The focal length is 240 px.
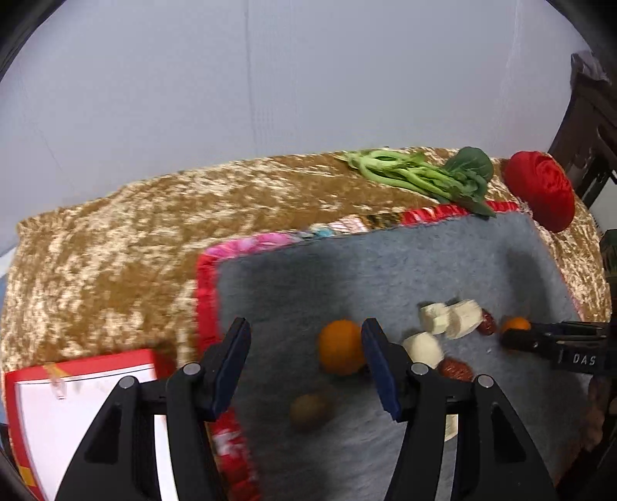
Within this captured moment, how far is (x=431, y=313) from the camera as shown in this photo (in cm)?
14.9

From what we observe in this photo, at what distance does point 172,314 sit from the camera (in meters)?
0.147

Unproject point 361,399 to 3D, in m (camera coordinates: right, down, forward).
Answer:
(0.035, 0.086, 0.128)

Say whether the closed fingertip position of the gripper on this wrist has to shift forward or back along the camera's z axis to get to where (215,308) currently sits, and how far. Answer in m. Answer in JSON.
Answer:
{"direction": "forward", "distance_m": 0.020}

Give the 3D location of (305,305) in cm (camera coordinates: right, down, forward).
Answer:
(0.0, 2.9, 15.6)

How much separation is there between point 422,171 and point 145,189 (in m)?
0.309

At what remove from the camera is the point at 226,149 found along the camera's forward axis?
235 millimetres

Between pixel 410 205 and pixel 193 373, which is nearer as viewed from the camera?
pixel 193 373

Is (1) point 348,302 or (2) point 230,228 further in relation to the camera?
(2) point 230,228

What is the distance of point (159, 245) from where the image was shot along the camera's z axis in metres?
0.177

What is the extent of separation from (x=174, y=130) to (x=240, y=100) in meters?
0.077

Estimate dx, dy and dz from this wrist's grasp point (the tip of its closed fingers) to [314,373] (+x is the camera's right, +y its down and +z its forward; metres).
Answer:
(0.005, 0.033, 0.003)

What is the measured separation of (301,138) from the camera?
252mm

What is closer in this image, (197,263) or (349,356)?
(349,356)

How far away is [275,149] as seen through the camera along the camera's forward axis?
0.835 ft

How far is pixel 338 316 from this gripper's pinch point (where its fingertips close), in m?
0.033

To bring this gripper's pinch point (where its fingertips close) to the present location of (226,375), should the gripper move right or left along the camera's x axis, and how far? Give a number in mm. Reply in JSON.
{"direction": "left", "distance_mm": 28}

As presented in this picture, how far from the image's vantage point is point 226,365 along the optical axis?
0.078 metres

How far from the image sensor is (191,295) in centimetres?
15.6

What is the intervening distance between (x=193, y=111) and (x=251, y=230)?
146 mm

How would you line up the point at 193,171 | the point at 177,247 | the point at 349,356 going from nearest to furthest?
the point at 349,356 < the point at 177,247 < the point at 193,171

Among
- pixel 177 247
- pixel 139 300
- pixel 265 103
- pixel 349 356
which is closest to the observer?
pixel 349 356

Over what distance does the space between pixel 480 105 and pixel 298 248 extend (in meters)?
0.374

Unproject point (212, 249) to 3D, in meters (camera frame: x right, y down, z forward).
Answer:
(-0.072, -0.009, 0.174)

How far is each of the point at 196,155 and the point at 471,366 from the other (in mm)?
335

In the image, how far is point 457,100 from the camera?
0.232 meters

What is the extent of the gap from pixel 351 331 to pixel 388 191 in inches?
6.34
